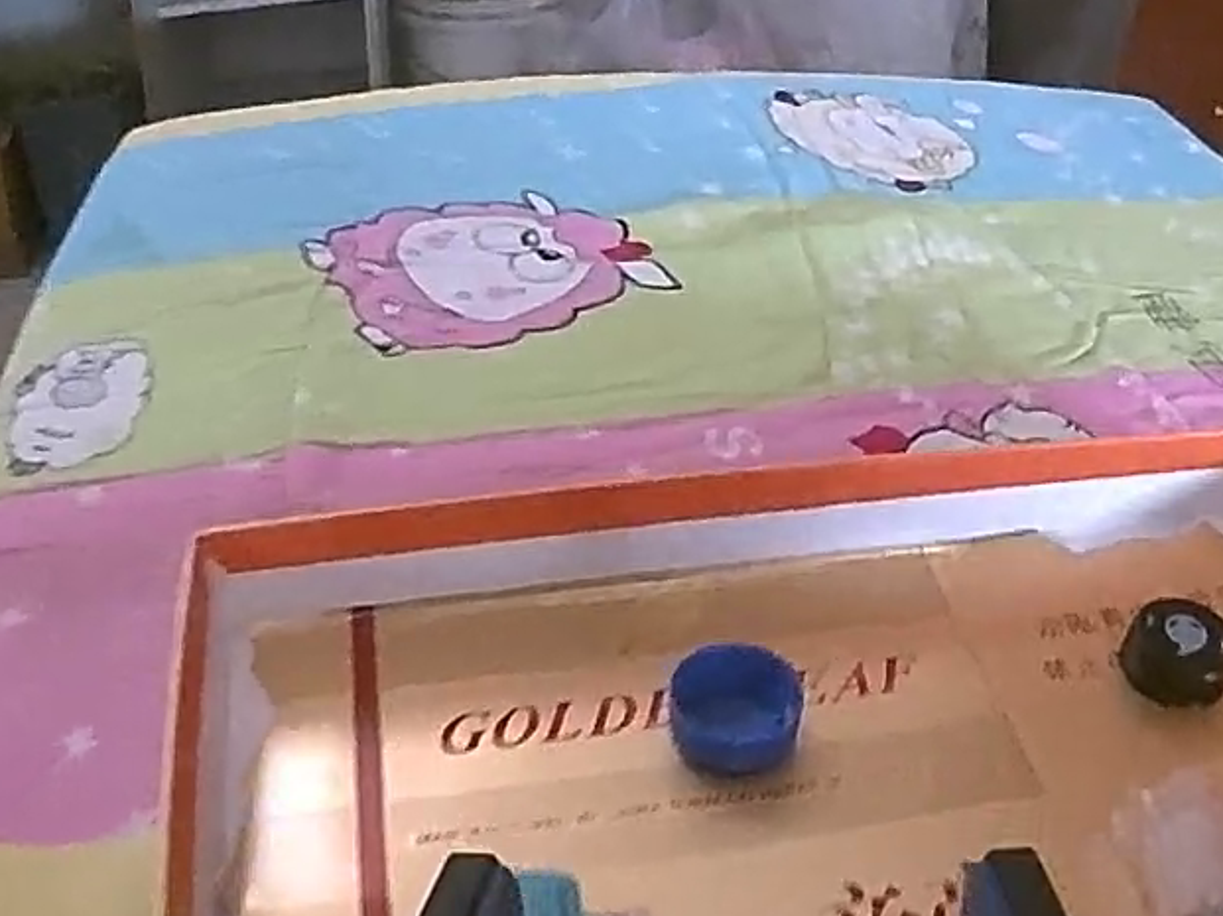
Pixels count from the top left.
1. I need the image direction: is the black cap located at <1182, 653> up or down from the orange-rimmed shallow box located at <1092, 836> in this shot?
up
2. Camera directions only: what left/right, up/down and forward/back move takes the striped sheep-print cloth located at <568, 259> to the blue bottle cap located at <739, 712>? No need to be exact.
0.06 m to the right, 0.15 m down, 0.16 m back
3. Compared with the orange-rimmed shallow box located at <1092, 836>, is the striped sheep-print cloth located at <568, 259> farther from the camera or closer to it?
farther
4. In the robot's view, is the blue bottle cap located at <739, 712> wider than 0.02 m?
yep
